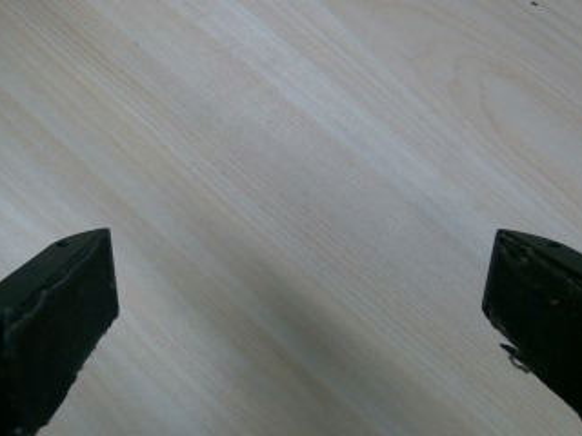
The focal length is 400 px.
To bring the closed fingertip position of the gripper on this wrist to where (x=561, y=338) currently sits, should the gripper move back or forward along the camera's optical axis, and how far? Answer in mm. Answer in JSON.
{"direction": "back", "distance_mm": 40}

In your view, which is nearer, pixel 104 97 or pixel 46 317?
pixel 46 317

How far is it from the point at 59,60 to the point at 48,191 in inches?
2.39

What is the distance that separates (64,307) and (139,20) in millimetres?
155

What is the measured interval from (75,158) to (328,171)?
0.107 m

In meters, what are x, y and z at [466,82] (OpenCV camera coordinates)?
(0.079, -0.061, 0.183)

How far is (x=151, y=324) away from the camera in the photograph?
15.1 cm

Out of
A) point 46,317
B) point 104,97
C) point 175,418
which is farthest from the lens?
point 104,97

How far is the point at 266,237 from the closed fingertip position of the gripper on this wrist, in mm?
51

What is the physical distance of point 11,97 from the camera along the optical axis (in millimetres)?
164

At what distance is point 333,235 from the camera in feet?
0.540

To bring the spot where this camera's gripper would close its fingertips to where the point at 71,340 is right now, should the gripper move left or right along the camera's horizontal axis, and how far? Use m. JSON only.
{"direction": "left", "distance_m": 0.041}

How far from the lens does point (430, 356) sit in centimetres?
15.9

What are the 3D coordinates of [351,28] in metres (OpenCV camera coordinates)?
(0.028, -0.088, 0.184)

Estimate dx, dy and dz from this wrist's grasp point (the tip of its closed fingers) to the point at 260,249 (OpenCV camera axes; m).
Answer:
(-0.014, 0.007, 0.048)

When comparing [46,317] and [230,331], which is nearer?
[46,317]

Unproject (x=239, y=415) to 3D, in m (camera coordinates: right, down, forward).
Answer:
(-0.020, 0.075, 0.148)

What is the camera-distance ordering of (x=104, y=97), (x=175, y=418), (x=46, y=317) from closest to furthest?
(x=46, y=317)
(x=175, y=418)
(x=104, y=97)

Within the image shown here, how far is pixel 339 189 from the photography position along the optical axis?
16.9 cm

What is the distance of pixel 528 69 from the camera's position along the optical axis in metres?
0.187

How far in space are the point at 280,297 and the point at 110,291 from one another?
3.32 inches

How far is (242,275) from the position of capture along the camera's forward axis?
0.519 feet

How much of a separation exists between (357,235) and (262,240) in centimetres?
3.9

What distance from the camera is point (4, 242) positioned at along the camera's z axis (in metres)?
0.152

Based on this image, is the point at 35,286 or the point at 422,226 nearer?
the point at 35,286

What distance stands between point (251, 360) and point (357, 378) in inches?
1.63

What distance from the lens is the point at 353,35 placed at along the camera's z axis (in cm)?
18.3
